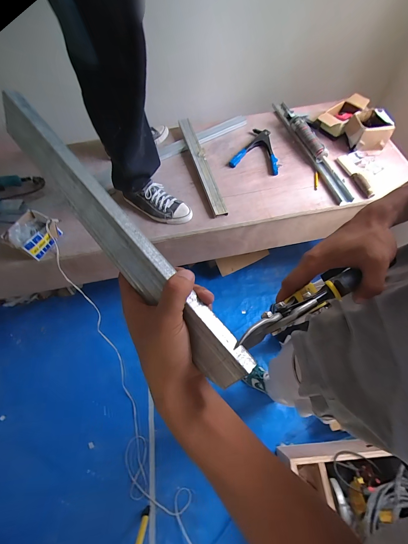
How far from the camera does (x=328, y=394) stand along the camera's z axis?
0.38 m

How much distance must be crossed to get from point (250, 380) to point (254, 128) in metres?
1.22

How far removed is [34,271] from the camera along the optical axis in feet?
2.93

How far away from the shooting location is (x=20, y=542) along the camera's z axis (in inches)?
41.45

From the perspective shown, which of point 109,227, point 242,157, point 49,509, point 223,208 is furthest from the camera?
point 49,509

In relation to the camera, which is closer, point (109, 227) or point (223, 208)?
point (109, 227)

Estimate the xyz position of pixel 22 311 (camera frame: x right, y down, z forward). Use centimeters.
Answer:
(-115.4, 24.9, 153.6)

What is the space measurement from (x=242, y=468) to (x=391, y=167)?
3.837ft

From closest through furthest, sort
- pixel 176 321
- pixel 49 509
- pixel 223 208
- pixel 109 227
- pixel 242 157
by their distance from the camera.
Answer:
pixel 176 321
pixel 109 227
pixel 223 208
pixel 242 157
pixel 49 509

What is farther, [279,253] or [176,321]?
[279,253]

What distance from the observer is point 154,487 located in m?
1.11

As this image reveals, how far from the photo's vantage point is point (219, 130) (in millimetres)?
1090

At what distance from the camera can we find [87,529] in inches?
42.51

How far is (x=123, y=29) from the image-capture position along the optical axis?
624mm

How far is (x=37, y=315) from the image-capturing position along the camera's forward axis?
1.52 meters

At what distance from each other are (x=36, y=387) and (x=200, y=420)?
1.54 metres

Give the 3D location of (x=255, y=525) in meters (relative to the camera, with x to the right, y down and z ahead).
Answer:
(0.042, 0.210, 0.201)

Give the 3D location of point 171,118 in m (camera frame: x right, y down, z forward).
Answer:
(-0.151, -0.699, 1.124)

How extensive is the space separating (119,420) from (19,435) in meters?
0.52

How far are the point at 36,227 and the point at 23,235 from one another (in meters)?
0.07

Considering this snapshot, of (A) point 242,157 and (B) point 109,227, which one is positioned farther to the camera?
(A) point 242,157

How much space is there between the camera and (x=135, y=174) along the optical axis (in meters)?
0.82

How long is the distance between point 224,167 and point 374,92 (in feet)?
2.87
